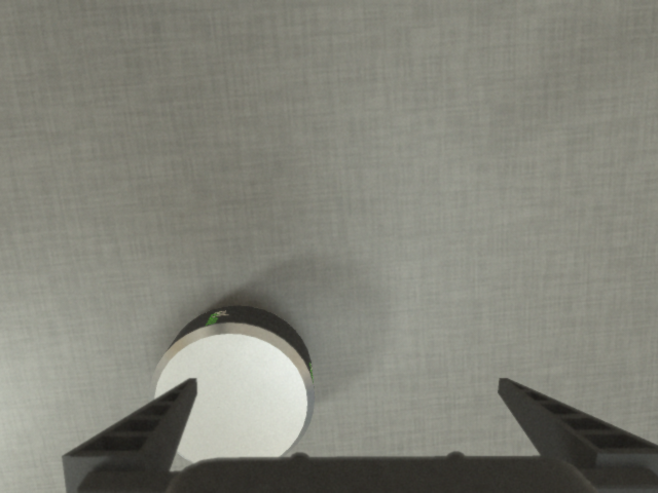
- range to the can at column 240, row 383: 200 mm.
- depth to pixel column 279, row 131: 213 mm.
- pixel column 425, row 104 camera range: 217 mm.
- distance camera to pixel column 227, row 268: 224 mm.
